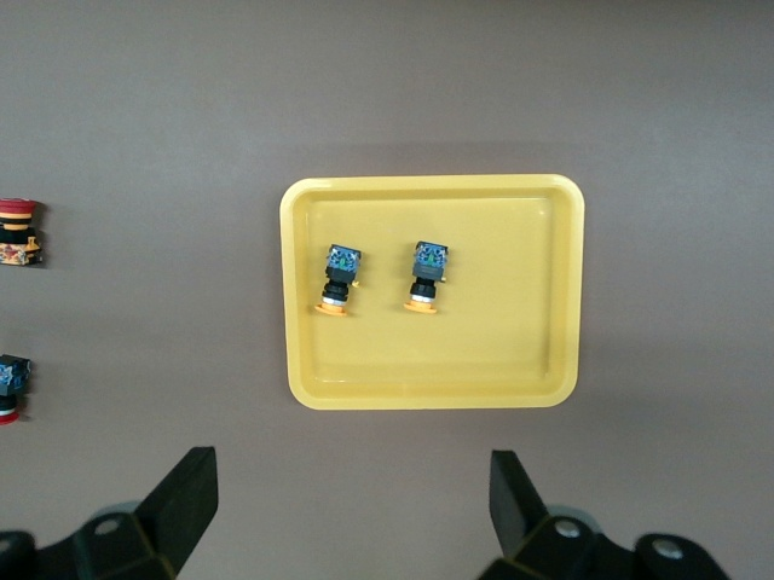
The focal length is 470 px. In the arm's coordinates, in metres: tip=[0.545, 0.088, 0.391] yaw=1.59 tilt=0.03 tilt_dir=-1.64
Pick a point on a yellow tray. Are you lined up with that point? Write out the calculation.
Yellow tray: pixel (498, 347)
Going straight down, the gripper lands at: (388, 304)
Gap right in the picture ≈ 0.131 m
Gap up in the picture ≈ -0.053 m
Picture right, in the arm's axes = (cos(yaw), sin(yaw)) = (cos(1.59), sin(1.59)) = (-0.019, 1.000)
Picture up, in the arm's axes = (-sin(yaw), cos(yaw)) = (-1.000, -0.019)
Move = gap right · picture right + gap up · picture up = 0.131 · (-0.019, 1.000) + (-0.053) · (-1.000, -0.019) = (0.051, 0.132) m
Target = tip + move = (0.545, 0.088) + (0.051, 0.132) = (0.596, 0.220) m
Distance to move = √(0.051² + 0.132²) = 0.142 m
Lined up (within 0.02 m)? 0.142 ≥ 0.02, so no
